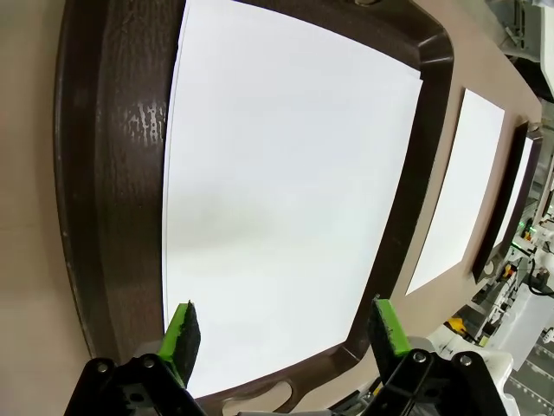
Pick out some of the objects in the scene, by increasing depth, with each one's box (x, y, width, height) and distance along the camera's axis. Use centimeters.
1. dark brown tray: [55, 0, 399, 413]; 12.3 cm
2. white paper sheet: [163, 0, 258, 397]; 19.6 cm
3. white paper sheet: [407, 89, 98, 205]; 36.9 cm
4. dark brown tray: [472, 122, 71, 161]; 58.0 cm
5. white paper sheet: [493, 138, 40, 109]; 61.3 cm

